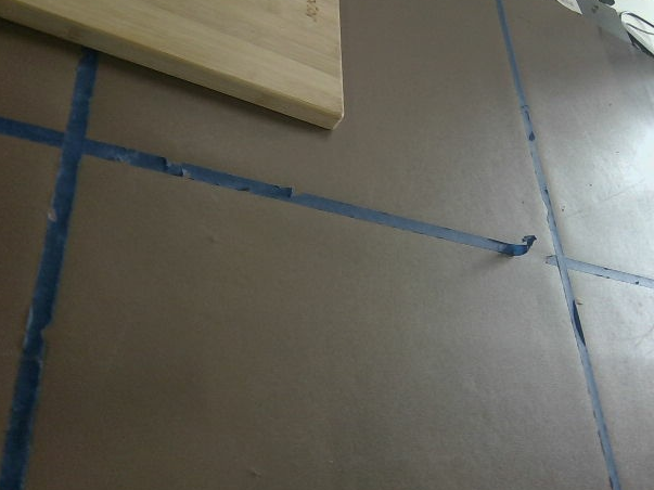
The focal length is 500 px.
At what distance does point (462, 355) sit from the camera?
1.174 ft

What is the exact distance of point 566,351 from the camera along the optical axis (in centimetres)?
41.5

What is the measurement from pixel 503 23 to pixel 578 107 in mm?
132

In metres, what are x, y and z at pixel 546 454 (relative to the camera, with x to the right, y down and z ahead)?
(0.157, 0.150, 0.361)

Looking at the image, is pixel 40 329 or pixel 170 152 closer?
pixel 40 329

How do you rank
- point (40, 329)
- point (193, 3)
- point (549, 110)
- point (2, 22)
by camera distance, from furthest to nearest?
point (549, 110), point (193, 3), point (2, 22), point (40, 329)

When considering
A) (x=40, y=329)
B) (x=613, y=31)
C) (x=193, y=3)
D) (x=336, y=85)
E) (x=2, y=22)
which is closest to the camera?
(x=40, y=329)

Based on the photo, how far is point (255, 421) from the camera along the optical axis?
0.882ft

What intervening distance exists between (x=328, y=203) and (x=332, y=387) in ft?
0.41

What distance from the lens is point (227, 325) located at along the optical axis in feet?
0.92

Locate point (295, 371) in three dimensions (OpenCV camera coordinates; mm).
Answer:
(-18, 73, 291)

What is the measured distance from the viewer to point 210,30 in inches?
13.21

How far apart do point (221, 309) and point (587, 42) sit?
2.134 feet

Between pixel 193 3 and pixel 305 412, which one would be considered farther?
pixel 193 3

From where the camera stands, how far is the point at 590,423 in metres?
0.40

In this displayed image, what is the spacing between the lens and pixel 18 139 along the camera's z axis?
263 mm

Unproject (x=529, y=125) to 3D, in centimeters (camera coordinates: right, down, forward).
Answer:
(20.9, -12.4, 52.3)

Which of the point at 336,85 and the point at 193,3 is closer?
the point at 193,3

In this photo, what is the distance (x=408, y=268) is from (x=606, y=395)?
212 millimetres

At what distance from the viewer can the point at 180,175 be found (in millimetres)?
302

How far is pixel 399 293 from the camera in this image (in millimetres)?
351

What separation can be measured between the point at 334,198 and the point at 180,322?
140 mm

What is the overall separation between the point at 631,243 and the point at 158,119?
1.597ft
